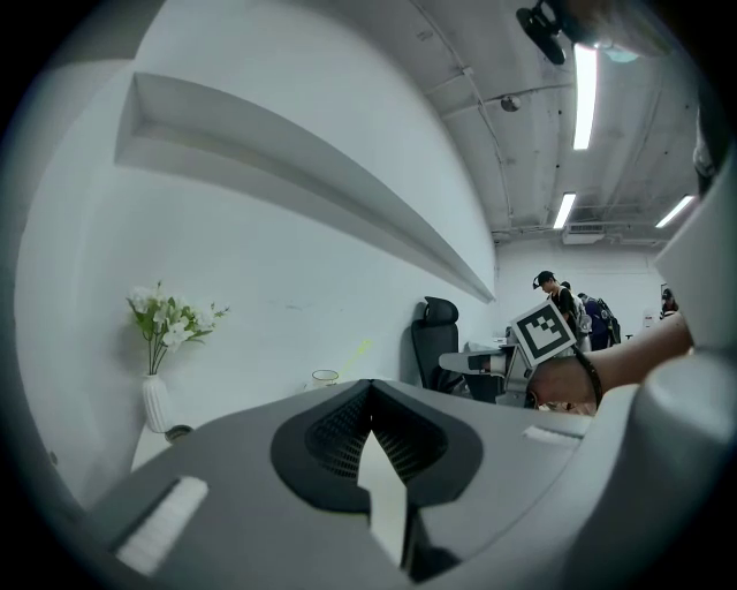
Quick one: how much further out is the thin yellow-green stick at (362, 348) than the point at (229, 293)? 31.9 centimetres
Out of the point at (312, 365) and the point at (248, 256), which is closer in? the point at (248, 256)
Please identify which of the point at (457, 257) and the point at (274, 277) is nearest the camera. the point at (274, 277)
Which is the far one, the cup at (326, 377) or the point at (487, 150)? the point at (487, 150)
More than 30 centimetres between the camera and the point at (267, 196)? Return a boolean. true
